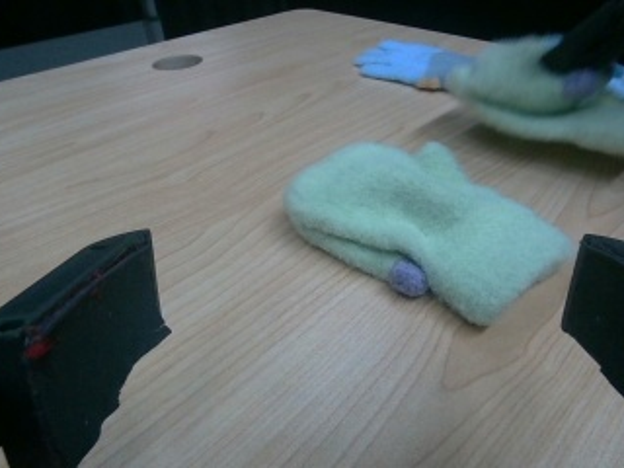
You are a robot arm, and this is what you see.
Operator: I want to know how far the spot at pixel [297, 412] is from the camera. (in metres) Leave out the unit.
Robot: 0.134
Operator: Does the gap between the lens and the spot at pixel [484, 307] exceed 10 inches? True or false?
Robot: false
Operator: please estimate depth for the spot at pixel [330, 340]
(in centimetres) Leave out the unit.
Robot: 15.5
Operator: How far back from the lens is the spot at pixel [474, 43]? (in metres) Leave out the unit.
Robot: 0.435
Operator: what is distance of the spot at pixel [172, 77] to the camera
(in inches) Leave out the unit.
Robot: 15.5
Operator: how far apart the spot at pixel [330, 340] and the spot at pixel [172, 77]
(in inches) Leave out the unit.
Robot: 13.0
